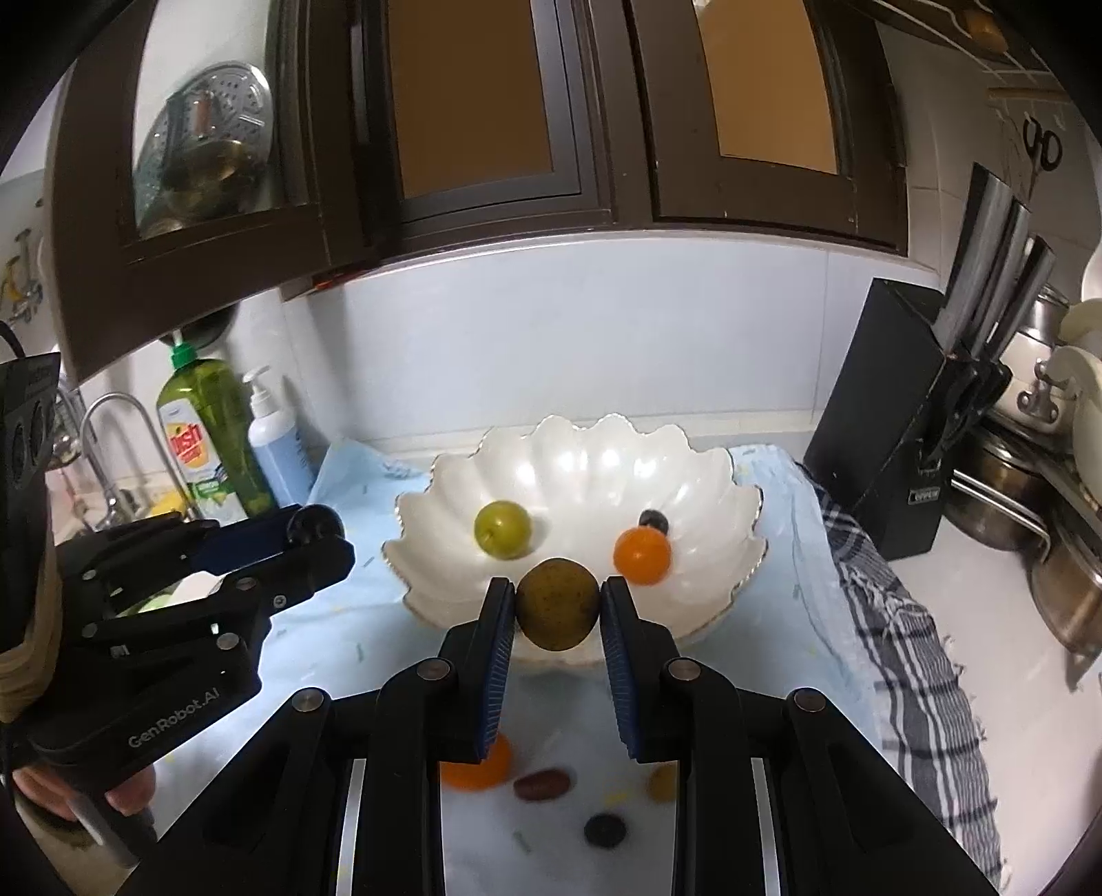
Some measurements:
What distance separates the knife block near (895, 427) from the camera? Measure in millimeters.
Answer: 251 mm.
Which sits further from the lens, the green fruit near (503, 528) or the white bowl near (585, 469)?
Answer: The white bowl.
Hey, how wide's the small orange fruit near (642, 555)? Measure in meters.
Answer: 0.043 m.
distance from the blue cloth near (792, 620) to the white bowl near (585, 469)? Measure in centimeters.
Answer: 23.9 cm.
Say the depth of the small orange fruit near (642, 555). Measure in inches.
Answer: 11.8 in.
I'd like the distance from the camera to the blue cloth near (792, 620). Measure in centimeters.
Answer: 26.4 cm.
